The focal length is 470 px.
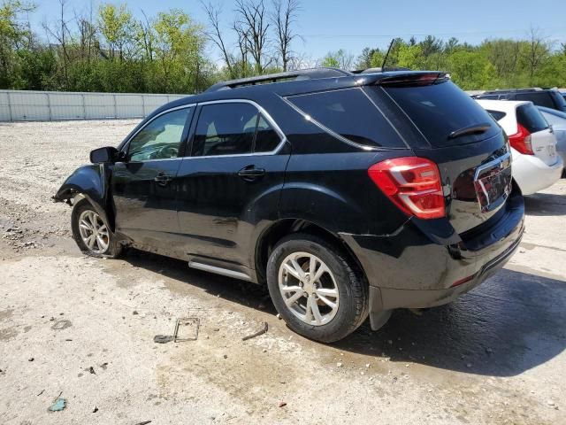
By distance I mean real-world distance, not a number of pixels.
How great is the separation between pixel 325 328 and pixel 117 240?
9.34 feet

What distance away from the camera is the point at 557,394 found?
110 inches

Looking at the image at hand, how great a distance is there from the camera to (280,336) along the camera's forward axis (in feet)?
11.7

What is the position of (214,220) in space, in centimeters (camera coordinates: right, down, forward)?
(-56, 7, 387)

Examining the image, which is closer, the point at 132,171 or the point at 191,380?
the point at 191,380

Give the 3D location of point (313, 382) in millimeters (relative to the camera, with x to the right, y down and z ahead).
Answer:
(191, 1066, 2969)

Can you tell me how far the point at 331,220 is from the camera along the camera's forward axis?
9.99ft

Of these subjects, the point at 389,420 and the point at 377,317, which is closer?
the point at 389,420

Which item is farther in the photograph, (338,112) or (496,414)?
(338,112)

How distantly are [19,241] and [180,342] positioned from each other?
379 cm

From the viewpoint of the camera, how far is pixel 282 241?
3436mm

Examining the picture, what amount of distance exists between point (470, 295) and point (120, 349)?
294 cm

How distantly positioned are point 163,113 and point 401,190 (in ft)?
8.74

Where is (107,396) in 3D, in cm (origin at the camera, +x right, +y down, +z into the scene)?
(-107, 112, 288)

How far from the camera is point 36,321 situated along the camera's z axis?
387 centimetres

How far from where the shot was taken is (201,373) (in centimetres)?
311

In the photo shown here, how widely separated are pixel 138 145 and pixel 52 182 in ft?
20.1

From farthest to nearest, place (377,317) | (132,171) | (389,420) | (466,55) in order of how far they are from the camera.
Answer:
(466,55) → (132,171) → (377,317) → (389,420)

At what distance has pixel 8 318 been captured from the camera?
3939mm

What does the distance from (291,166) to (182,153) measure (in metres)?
1.35

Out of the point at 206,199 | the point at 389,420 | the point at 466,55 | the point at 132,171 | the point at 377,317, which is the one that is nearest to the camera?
the point at 389,420

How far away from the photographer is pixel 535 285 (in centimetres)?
443

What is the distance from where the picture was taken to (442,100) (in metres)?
3.30
